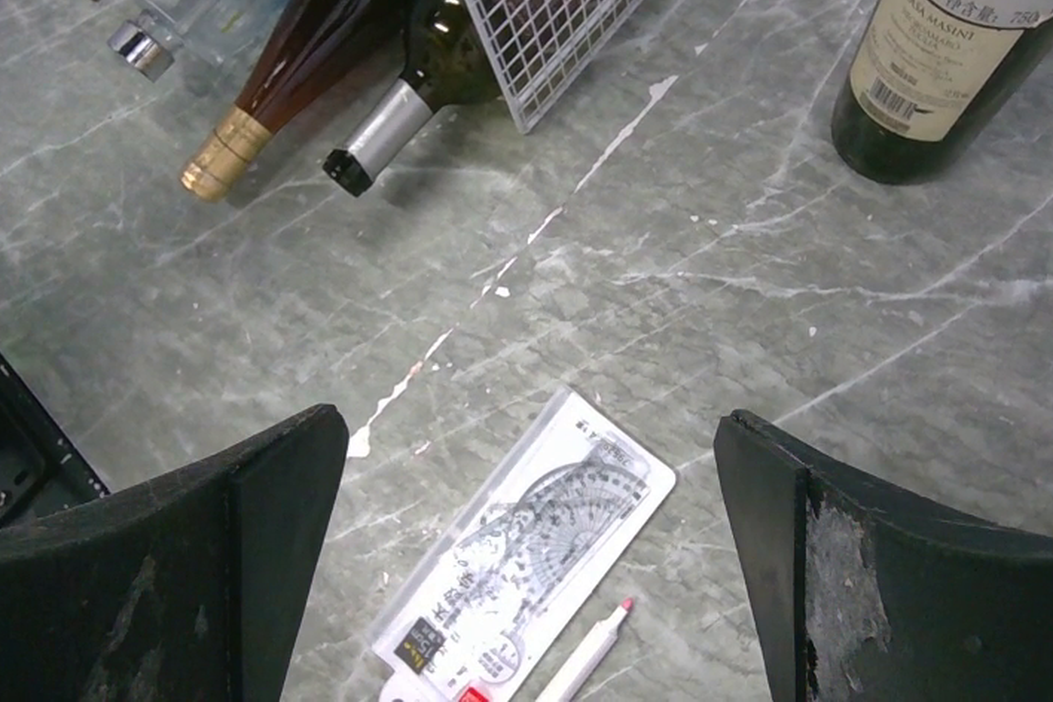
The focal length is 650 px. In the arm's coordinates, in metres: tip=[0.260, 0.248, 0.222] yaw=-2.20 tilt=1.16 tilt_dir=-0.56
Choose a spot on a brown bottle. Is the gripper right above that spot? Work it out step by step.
Brown bottle: pixel (339, 21)
Spot straight below the gripper: (607, 483)
Gap right in the image ≈ -0.158 m
Gap up in the image ≈ 0.280 m
Image right, in the arm's axes = (cos(yaw), sin(yaw)) = (cos(-2.20), sin(-2.20)) = (-0.589, -0.808)
Image up, in the arm's axes = (-sin(yaw), cos(yaw)) = (0.808, -0.589)
Move = gap right * image right + gap up * image up = -0.158 * (-0.589, -0.808) + 0.280 * (0.808, -0.589) = (0.319, -0.037) m
Target = tip + move = (0.260, 0.248) + (0.319, -0.037) = (0.579, 0.211) m
Length of the move = sqrt(0.319^2 + (-0.037)^2) = 0.321 m
Lined up (within 0.02 m)? 0.321 >= 0.02, so no
